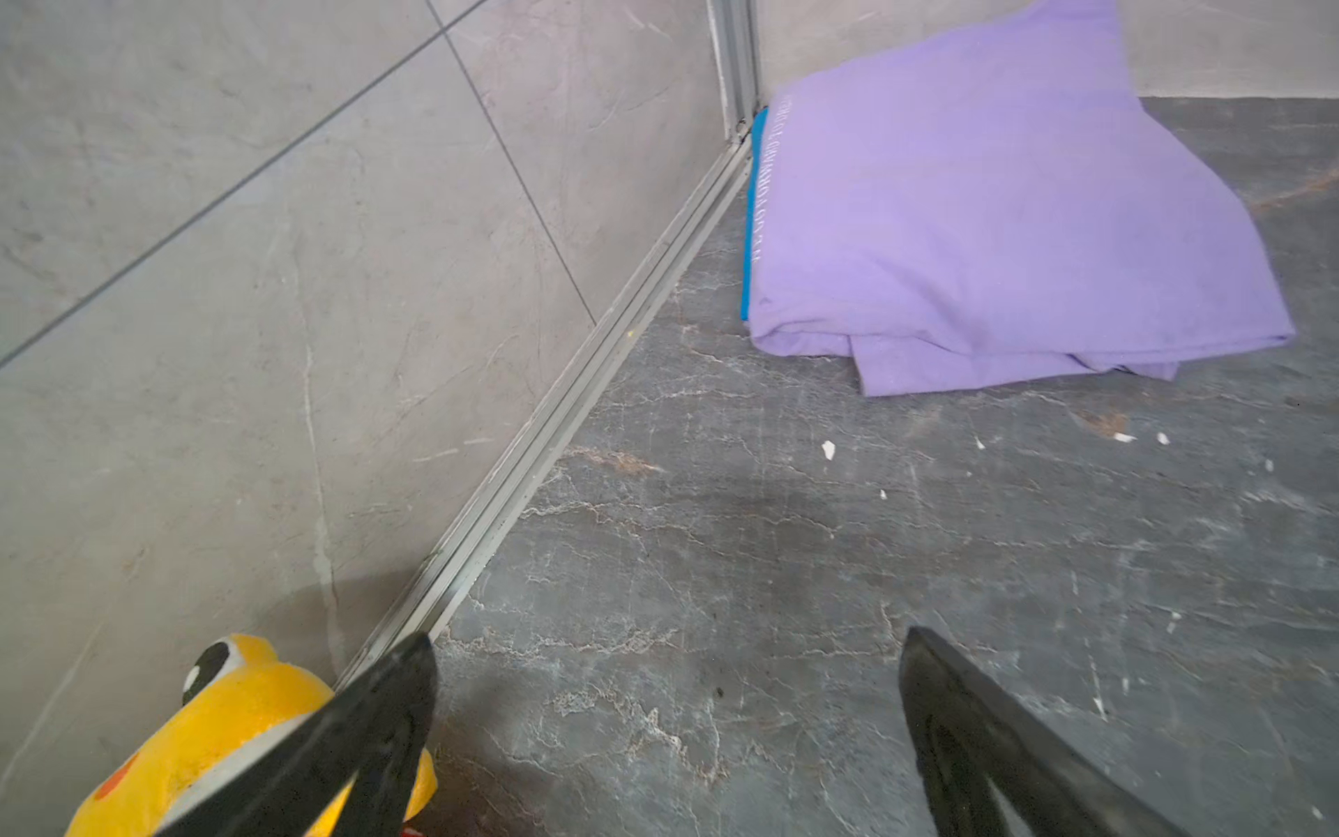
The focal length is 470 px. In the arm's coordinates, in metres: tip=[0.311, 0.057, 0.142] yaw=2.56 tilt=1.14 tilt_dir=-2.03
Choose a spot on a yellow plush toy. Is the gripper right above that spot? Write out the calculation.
Yellow plush toy: pixel (239, 710)
Going straight down, the gripper lands at: (747, 727)
Gap right in the image ≈ -0.199 m
Gap up in the image ≈ 0.004 m
Image right, in the arm's axes = (cos(yaw), sin(yaw)) = (cos(2.56), sin(2.56)) = (-0.836, 0.549)
Image up, in the arm's axes = (-sin(yaw), cos(yaw)) = (-0.549, -0.836)
Move = gap right × image right + gap up × image up = -0.199 × (-0.836, 0.549) + 0.004 × (-0.549, -0.836) = (0.164, -0.113) m
New position = tip + move = (0.311, 0.057) + (0.164, -0.113) = (0.475, -0.056) m
Length of the move = √(0.164² + (-0.113)²) = 0.199 m
Lined up (within 0.02 m)? 0.199 ≥ 0.02, so no
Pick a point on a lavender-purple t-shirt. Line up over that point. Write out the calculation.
Lavender-purple t-shirt: pixel (999, 217)
Going straight down, the gripper lands at: (747, 727)
Gap right in the image ≈ 0.162 m
Gap up in the image ≈ 0.206 m
Image right, in the arm's axes = (cos(yaw), sin(yaw)) = (cos(2.56), sin(2.56)) = (-0.836, 0.549)
Image up, in the arm's axes = (-sin(yaw), cos(yaw)) = (-0.549, -0.836)
Move = gap right × image right + gap up × image up = 0.162 × (-0.836, 0.549) + 0.206 × (-0.549, -0.836) = (-0.249, -0.083) m
New position = tip + move = (0.311, 0.057) + (-0.249, -0.083) = (0.062, -0.026) m
Length of the move = √((-0.249)² + (-0.083)²) = 0.262 m
Lined up to begin with (within 0.02 m)? 0.262 ≥ 0.02, so no
